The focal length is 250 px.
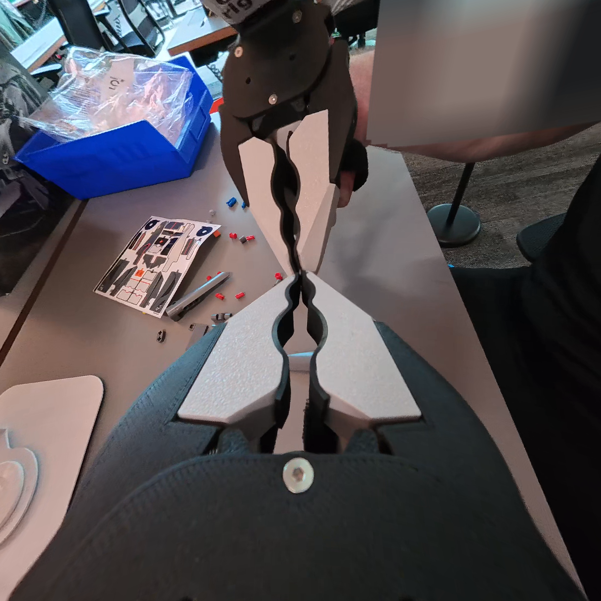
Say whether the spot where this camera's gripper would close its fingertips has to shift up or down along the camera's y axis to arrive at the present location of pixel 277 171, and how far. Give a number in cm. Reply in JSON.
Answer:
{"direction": "up", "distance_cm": 6.6}

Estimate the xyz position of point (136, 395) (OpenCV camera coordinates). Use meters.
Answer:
(-0.178, 0.102, 0.273)

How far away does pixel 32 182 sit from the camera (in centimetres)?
46.0

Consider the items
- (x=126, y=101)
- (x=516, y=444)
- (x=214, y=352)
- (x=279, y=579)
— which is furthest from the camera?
(x=126, y=101)

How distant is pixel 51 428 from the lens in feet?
0.901

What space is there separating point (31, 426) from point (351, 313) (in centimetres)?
39.3

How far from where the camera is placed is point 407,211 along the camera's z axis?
29.7 cm

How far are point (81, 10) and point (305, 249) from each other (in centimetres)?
264.5

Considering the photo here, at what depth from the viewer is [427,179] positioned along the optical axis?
1.307m

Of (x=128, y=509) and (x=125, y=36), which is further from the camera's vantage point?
(x=125, y=36)

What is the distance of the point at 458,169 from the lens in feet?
4.221

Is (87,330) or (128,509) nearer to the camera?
(128,509)

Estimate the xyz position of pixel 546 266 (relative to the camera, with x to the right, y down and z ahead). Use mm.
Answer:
(286, -39, 293)

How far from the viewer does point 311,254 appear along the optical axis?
0.510ft

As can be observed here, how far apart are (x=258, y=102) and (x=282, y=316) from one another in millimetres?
140

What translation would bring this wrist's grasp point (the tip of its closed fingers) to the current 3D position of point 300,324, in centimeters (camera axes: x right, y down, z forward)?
(0.0, 4.1, 11.2)

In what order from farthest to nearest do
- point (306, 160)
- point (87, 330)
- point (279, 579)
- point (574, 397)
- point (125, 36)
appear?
point (125, 36)
point (87, 330)
point (574, 397)
point (306, 160)
point (279, 579)

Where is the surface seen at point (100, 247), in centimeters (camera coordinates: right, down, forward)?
(-33.4, -8.8, 42.1)

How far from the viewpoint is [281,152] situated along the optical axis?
6.40 inches

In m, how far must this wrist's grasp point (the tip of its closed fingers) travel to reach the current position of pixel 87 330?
0.344

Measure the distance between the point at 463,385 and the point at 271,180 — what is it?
0.211 meters

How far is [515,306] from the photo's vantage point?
35.1 cm

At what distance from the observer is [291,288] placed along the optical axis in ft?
0.390

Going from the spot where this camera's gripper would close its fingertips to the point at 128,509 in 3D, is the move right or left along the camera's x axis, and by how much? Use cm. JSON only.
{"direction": "left", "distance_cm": 3.1}

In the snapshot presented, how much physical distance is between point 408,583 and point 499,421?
204 mm

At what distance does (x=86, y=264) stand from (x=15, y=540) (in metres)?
0.341
